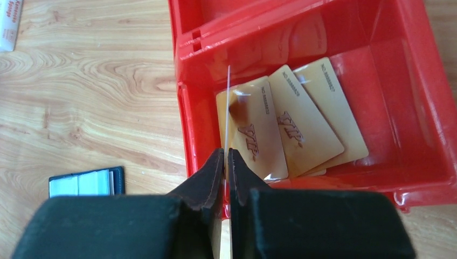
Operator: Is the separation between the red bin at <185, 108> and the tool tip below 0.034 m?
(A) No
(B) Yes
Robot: (A) No
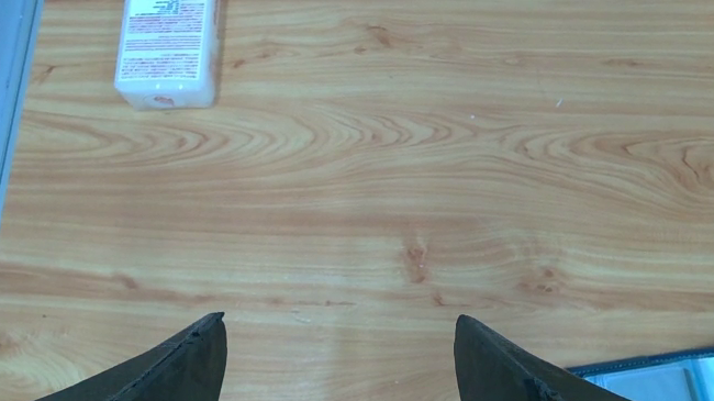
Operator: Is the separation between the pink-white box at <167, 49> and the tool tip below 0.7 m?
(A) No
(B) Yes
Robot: (B) Yes
